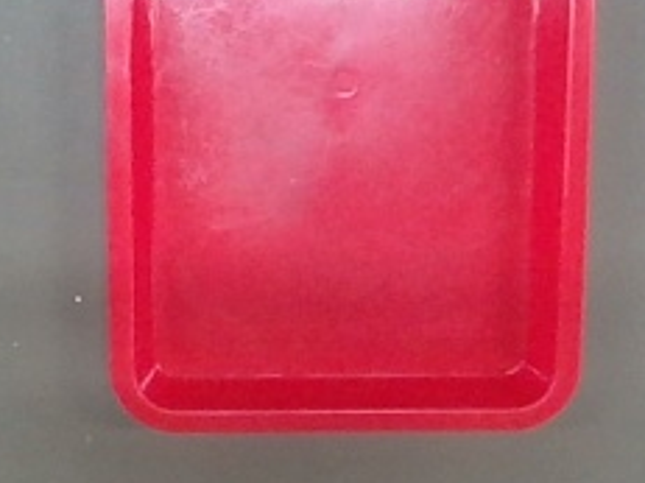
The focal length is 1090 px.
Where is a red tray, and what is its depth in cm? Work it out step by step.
Location: (350, 9)
Edges: (110, 128), (587, 128)
Size in pixels = 587 - 110 = 477 px
Real size ≈ 26.1 cm
Depth = focal length · real size / size in pixels = 1090 · 26.1 / 477 = 59.6 cm
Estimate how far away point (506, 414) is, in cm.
60.8
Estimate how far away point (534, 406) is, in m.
0.609
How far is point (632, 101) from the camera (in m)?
0.619
